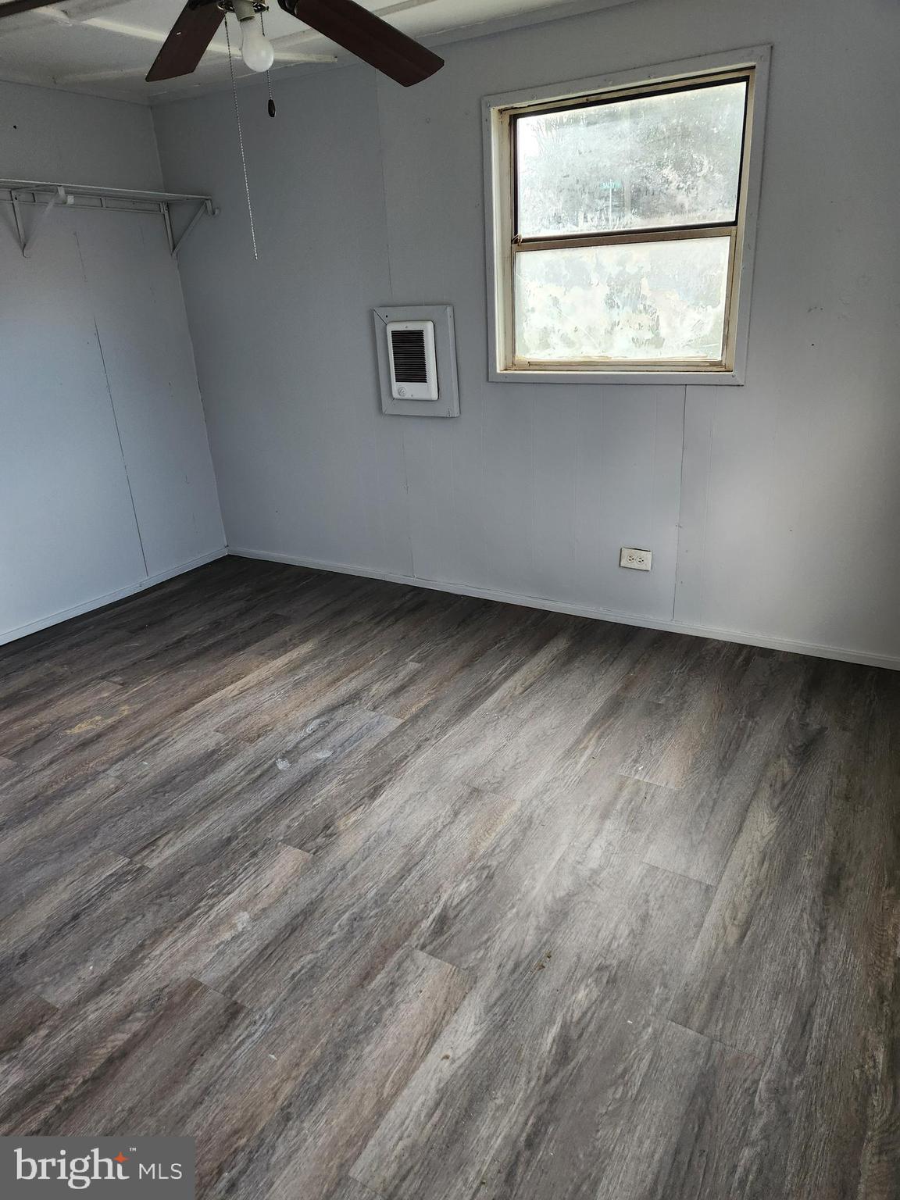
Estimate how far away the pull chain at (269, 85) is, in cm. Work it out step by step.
Endpoints: (262, 17), (270, 117)
Physical size: about 20.2 cm
Apparent size = sqrt((270 - 262)^2 + (117 - 17)^2) = 100 px
Focal length: about 800 px
Depth = focal length * physical size / apparent size = 800 * 20.2 / 100 = 161.6 cm
